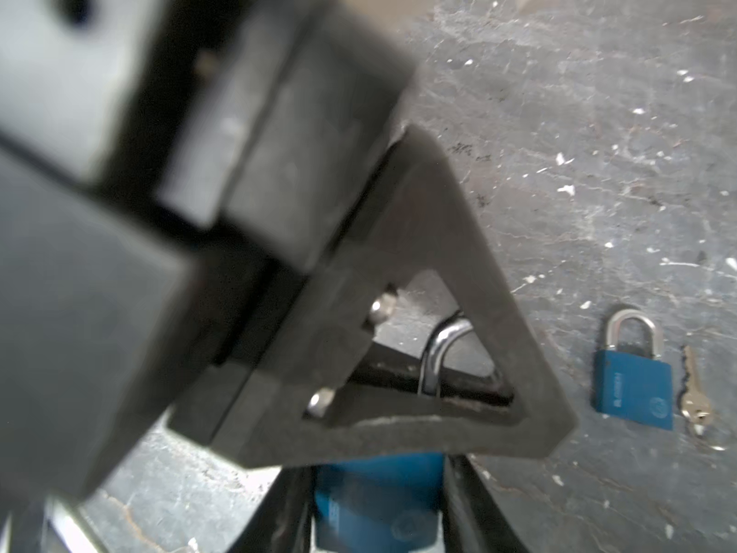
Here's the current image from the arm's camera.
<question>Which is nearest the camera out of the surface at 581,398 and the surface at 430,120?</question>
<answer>surface at 581,398</answer>
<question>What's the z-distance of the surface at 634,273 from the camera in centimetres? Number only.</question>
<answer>20.3</answer>
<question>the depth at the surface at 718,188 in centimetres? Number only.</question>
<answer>21.4</answer>
